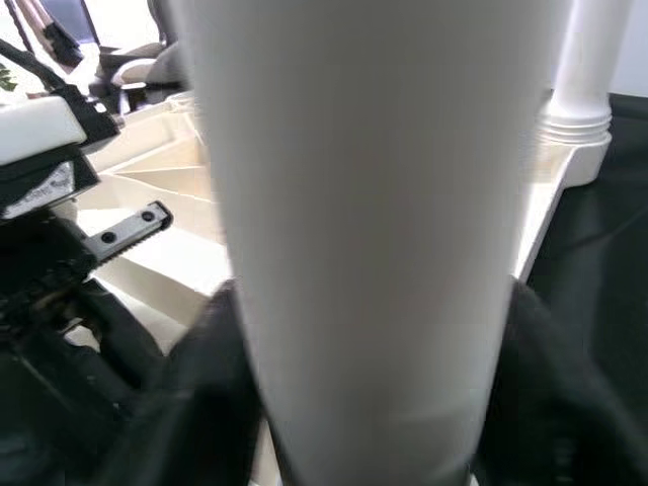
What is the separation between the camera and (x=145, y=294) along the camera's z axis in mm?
247

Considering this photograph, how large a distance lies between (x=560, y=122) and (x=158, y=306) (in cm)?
33.3

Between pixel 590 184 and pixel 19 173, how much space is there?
391 mm

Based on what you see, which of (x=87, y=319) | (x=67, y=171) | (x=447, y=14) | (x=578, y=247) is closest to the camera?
(x=447, y=14)

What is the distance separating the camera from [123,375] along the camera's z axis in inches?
5.95

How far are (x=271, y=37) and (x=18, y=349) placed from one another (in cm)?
15.1

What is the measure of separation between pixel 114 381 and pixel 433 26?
15.2cm

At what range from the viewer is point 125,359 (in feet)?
0.50

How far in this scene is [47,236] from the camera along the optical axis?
0.499ft

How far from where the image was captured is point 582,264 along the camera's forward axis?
25.9cm

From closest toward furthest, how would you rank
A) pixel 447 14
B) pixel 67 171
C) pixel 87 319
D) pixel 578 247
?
1. pixel 447 14
2. pixel 67 171
3. pixel 87 319
4. pixel 578 247

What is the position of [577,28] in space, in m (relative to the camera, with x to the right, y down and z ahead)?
(0.190, -0.155, 0.308)

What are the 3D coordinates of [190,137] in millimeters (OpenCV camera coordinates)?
(-159, -121, 500)

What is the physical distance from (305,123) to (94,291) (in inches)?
5.96

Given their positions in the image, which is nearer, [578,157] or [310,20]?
[310,20]

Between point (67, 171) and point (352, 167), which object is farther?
point (67, 171)

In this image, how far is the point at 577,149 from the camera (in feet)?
1.08

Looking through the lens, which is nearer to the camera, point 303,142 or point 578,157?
point 303,142

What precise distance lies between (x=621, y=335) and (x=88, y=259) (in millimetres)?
249

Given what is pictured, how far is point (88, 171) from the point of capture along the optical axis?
12.6 centimetres

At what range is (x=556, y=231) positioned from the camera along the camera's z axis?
0.29m

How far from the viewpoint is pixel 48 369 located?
0.14 metres

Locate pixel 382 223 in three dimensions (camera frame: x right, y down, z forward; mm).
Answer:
(8, -2, 53)
